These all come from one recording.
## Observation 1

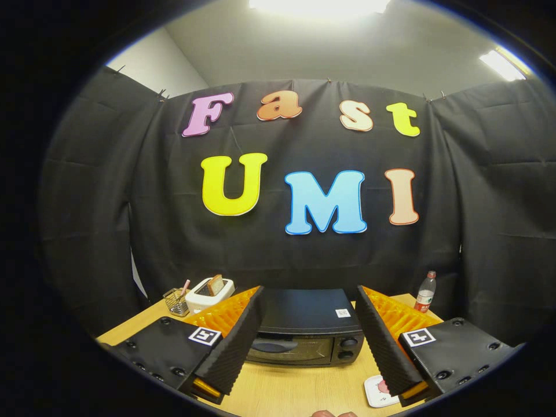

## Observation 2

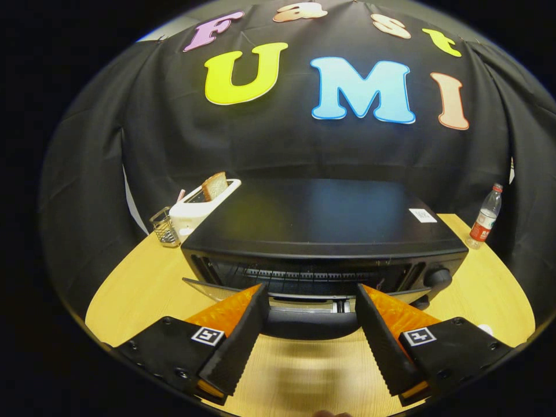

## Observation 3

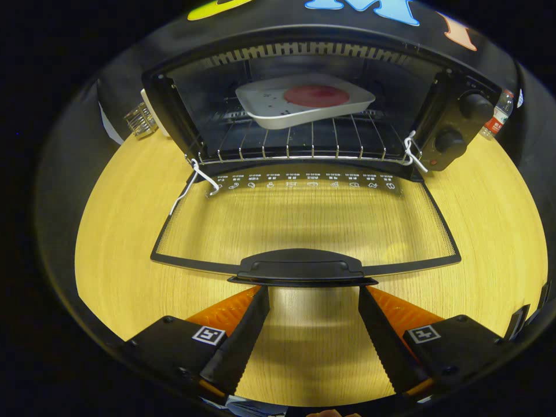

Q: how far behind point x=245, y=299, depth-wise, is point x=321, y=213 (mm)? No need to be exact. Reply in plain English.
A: The gap is 47 mm.
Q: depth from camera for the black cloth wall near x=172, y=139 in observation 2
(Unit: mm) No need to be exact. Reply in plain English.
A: Somewhere near 606 mm.
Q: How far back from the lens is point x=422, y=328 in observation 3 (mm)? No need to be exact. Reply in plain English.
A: That's 49 mm.
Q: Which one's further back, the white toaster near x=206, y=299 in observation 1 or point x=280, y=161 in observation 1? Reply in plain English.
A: Point x=280, y=161 in observation 1 is farther.
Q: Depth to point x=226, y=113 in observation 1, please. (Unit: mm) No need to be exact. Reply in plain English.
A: Estimated at 829 mm.
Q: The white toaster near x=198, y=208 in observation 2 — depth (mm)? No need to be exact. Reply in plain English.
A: The depth is 334 mm.
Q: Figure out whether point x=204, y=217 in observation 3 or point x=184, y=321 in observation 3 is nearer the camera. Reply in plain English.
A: The closer one is point x=184, y=321 in observation 3.
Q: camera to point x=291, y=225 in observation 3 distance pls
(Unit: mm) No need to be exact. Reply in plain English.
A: About 165 mm.
